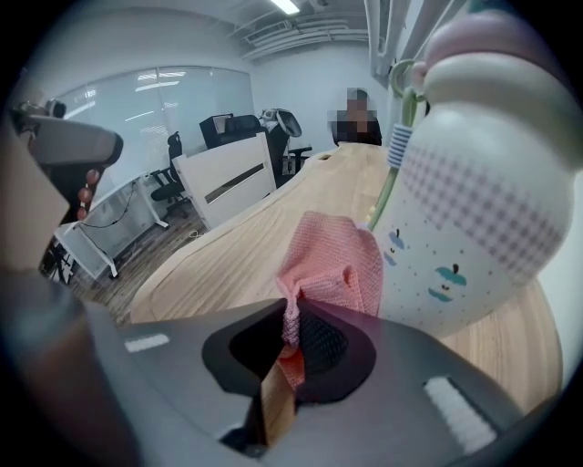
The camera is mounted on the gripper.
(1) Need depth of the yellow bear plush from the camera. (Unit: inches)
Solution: no yellow bear plush in this image
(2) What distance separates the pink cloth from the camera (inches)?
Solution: 4.5
